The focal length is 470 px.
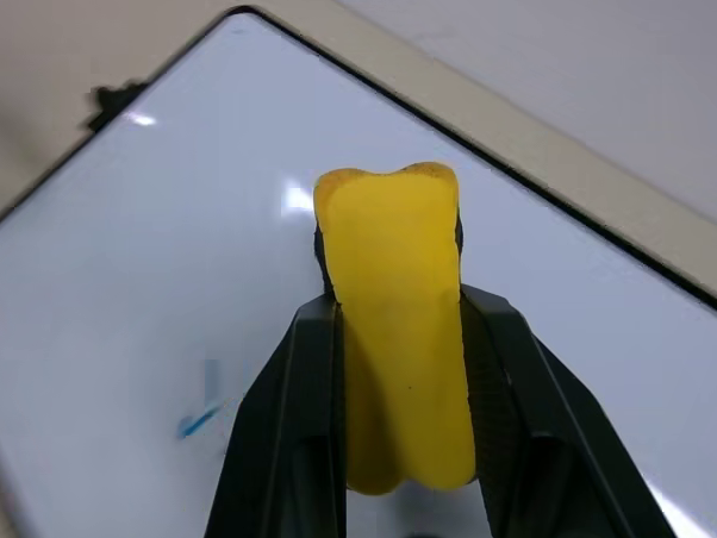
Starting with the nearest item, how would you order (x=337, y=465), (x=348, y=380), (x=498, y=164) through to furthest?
(x=337, y=465) → (x=348, y=380) → (x=498, y=164)

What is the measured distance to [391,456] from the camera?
0.301ft

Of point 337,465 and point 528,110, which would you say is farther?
point 528,110

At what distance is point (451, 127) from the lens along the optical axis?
18.3 centimetres

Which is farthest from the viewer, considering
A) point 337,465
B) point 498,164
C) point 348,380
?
point 498,164

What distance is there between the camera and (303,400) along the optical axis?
0.220ft

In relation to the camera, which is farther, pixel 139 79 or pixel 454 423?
pixel 139 79

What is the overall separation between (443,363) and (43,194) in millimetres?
204

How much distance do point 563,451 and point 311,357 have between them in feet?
0.12

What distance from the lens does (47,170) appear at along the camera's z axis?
0.21 metres

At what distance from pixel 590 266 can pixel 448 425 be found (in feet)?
0.29

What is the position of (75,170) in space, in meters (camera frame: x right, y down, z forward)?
(-0.127, -0.044, 0.207)

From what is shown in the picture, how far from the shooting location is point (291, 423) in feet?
0.21

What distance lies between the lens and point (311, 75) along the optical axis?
7.66 inches

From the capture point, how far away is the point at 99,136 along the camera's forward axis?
210mm

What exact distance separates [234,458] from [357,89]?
0.16 metres

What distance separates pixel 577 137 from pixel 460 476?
0.479ft

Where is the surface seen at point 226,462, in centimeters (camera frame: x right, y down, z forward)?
(-1.7, 2.6, 6.2)

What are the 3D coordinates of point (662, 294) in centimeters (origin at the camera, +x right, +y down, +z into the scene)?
(9.3, 0.8, 14.4)

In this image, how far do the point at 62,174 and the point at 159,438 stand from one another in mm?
129

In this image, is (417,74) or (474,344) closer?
(474,344)

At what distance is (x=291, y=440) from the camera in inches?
2.46

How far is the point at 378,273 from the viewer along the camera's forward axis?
0.310 feet
